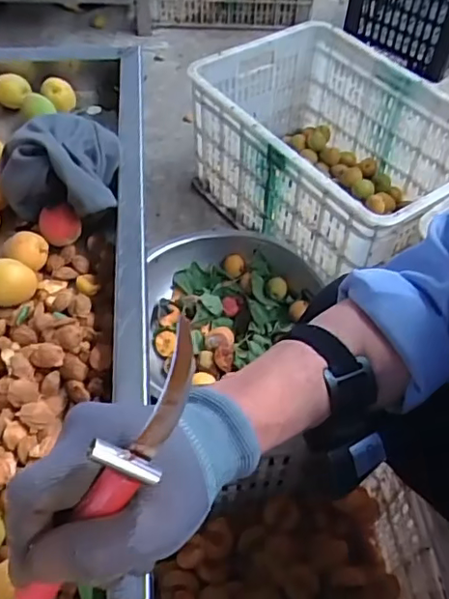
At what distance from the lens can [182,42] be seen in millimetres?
1602

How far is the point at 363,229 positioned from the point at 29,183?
48.7 centimetres

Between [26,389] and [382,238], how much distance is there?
58.0cm

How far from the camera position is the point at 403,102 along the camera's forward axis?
41.91 inches

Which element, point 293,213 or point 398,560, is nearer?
point 398,560

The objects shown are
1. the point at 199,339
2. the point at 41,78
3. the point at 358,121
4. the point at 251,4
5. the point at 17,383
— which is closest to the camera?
the point at 17,383

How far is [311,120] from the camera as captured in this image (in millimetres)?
1287

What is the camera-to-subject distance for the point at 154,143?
1.320m

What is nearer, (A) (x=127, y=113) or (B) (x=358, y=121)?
(A) (x=127, y=113)

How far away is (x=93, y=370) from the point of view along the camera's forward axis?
48.2 cm

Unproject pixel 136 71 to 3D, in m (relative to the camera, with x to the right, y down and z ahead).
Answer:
(-0.110, -0.288, 0.710)

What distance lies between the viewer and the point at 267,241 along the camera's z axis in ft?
3.371

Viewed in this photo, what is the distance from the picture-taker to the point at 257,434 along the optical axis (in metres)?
0.318

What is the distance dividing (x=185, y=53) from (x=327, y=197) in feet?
3.028

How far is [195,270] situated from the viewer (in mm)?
1047

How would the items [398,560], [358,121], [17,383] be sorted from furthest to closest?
[358,121]
[398,560]
[17,383]

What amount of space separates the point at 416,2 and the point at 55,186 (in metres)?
1.221

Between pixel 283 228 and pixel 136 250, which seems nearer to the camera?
pixel 136 250

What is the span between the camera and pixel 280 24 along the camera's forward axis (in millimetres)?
1606

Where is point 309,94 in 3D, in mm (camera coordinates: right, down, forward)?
(190, -458, 1252)

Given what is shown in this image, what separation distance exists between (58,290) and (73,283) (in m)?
0.020

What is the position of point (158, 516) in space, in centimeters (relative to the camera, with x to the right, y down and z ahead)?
(-3.0, 10.0, 26.1)

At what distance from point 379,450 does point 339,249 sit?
0.585 m
